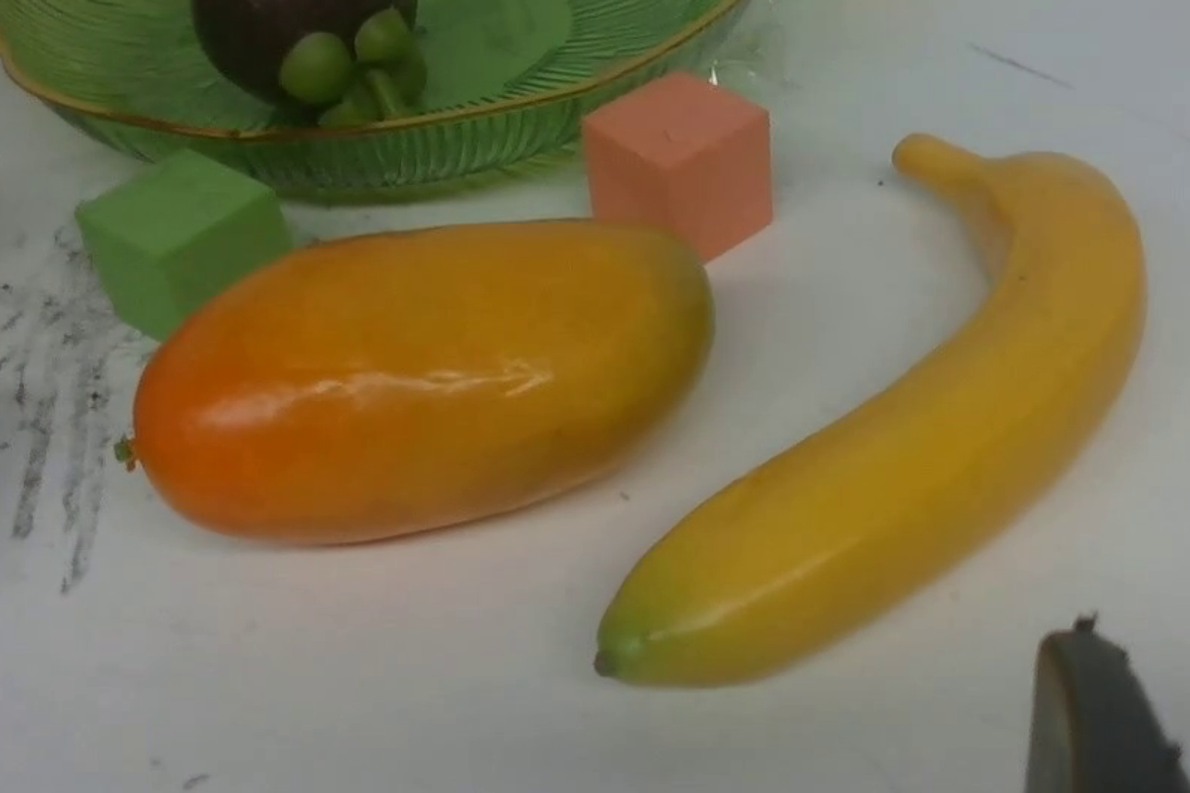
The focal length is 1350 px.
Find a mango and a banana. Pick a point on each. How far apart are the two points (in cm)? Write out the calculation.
Mango: pixel (428, 373), depth ≈ 25.9 cm
Banana: pixel (846, 522), depth ≈ 25.0 cm
Difference in the image plane ≈ 8.4 cm
Depth difference = 25.9 - 25.0 = 0.9 cm
Straight-line distance = √(difference in the image plane² + depth difference²) = √(8.4² + 0.9²) = 8.4 cm
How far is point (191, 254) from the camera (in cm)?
32.0
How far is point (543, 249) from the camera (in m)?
0.280
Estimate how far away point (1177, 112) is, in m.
0.395
